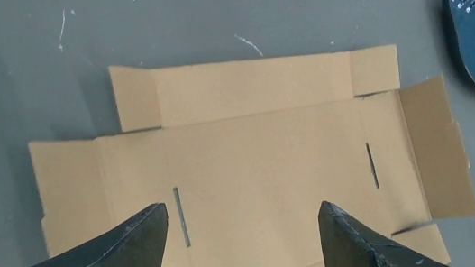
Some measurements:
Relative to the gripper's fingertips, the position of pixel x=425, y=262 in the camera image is lower.
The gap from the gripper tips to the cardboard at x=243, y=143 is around 24 cm.
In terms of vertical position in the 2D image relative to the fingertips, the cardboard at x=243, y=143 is further up.
